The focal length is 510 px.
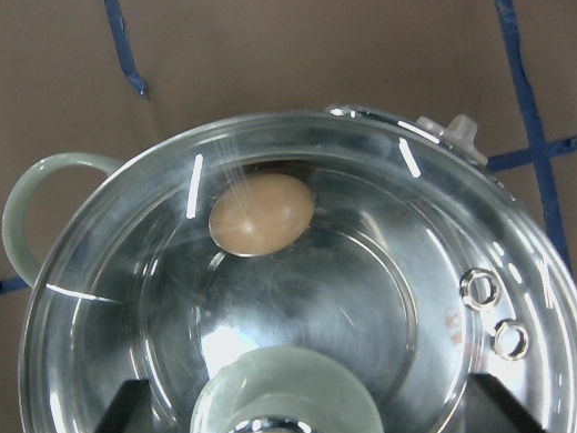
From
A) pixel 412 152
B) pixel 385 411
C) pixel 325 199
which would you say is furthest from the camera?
pixel 385 411

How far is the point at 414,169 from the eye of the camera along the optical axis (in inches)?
8.80

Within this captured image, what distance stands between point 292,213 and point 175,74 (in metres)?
0.14

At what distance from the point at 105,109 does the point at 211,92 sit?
0.07m

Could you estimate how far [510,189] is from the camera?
0.33 m

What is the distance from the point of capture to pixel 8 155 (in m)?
0.35

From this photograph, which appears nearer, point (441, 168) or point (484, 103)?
point (441, 168)

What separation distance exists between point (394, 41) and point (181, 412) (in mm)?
262

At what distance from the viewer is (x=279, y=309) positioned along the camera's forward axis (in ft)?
1.05

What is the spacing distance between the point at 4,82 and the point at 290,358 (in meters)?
0.28

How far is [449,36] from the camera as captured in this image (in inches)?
12.48

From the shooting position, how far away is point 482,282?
0.823ft

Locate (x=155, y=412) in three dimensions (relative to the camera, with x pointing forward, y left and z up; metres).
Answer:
(0.302, 0.078, -0.115)

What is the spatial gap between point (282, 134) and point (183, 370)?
17.3 cm

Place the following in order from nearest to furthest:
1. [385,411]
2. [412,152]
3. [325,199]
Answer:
[412,152], [325,199], [385,411]

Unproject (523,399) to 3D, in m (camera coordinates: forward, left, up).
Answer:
(0.233, -0.104, -0.081)

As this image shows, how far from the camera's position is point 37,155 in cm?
35.1

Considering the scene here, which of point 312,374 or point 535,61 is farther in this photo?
point 535,61

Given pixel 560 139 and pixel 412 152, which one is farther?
pixel 560 139

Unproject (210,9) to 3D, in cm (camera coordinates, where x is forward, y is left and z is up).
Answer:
(32.8, 5.1, 13.5)

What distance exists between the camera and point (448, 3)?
31.5 centimetres

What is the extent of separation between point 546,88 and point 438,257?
0.13m

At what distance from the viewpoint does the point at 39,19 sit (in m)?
0.34
